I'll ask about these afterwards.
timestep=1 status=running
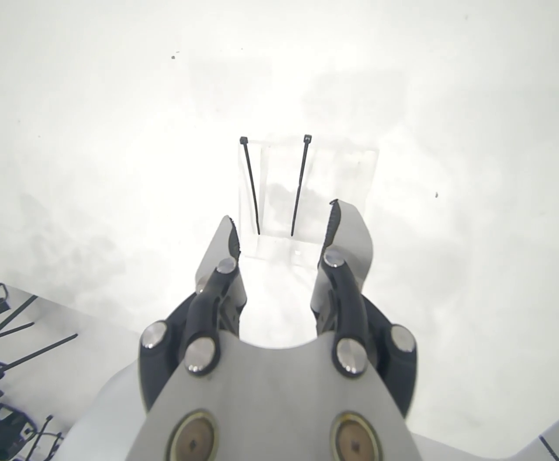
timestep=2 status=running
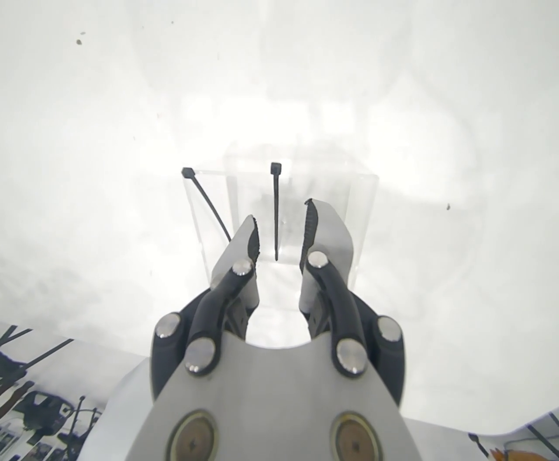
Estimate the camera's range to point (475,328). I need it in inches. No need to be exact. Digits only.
7
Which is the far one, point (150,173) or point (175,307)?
point (175,307)
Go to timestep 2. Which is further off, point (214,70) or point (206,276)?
point (206,276)
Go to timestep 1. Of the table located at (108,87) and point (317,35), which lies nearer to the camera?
point (317,35)
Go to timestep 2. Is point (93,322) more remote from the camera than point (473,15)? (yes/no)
Yes
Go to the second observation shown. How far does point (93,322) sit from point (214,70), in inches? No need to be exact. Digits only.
14
